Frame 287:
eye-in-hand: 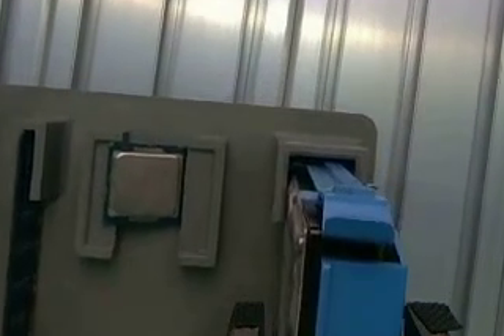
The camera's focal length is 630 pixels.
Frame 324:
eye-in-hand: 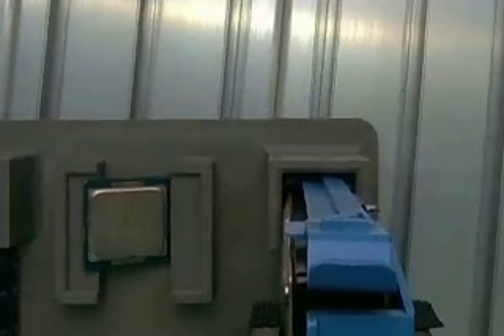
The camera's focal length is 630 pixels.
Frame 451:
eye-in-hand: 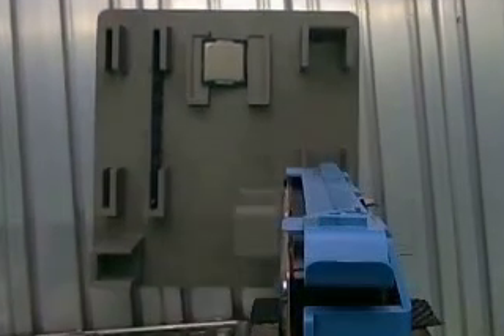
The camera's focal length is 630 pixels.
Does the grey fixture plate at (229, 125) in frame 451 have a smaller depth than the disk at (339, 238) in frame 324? No.
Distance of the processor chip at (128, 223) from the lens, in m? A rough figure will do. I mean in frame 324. Approximately 0.26 m.
